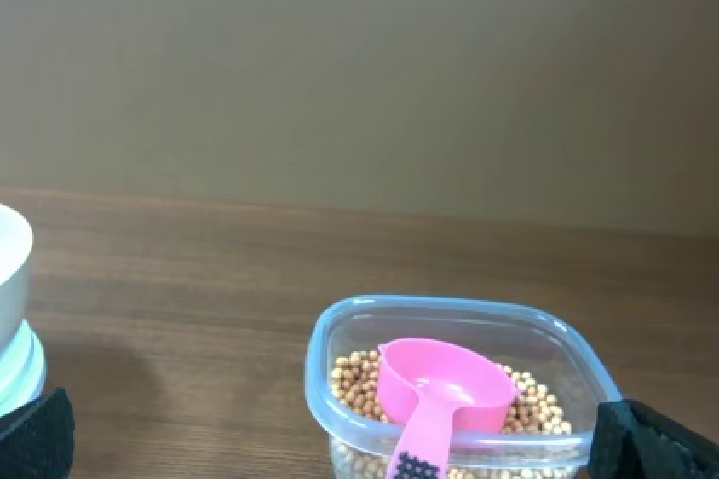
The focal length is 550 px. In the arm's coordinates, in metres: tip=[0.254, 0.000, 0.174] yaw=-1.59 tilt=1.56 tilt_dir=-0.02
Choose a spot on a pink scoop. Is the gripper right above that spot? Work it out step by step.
Pink scoop: at (428, 365)
Where the gripper would land: below the image
Offset right in the image ≈ 0.063 m
Offset up in the image ≈ 0.192 m
Image right, in the arm's axes = (cos(yaw), sin(yaw)) = (cos(-1.59), sin(-1.59)) = (-0.019, -1.000)
Image up, in the arm's axes = (-sin(yaw), cos(yaw)) = (1.000, -0.019)
Move = offset right × image right + offset up × image up = 0.063 × (-0.019, -1.000) + 0.192 × (1.000, -0.019) = (0.191, -0.067) m
New position = tip + move = (0.254, 0.000) + (0.191, -0.067) = (0.445, -0.067) m
Length of the move = √(0.191² + (-0.067)²) = 0.202 m
Lined up (within 0.02 m)? 0.202 ≥ 0.02, so no
